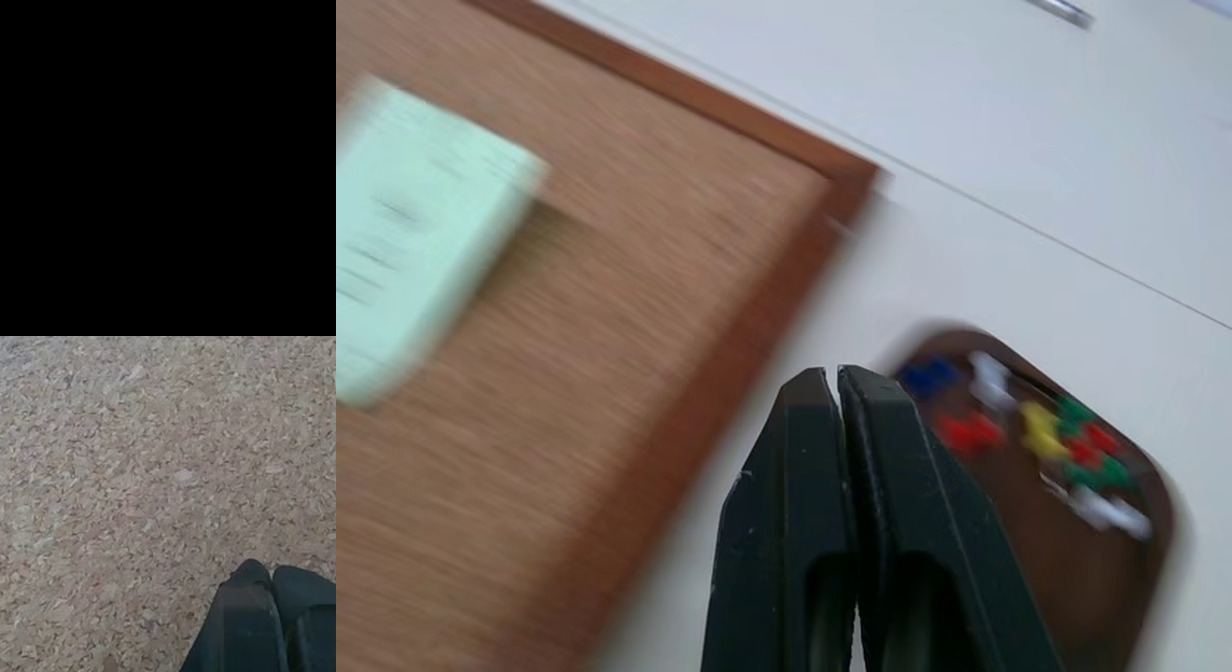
Relative to the camera, the spot at pixel column 6, row 340 sits at a depth of 0.159 metres.
The z-distance from the camera to the spot at pixel column 276, row 463 is 0.122 metres.
The range from the camera to the spot at pixel column 264, row 538 is 0.111 metres.
The distance from the camera to the spot at pixel column 335, row 425 is 0.126 metres.
From the look of it, the spot at pixel column 304, row 374 is 0.137 metres from the camera.
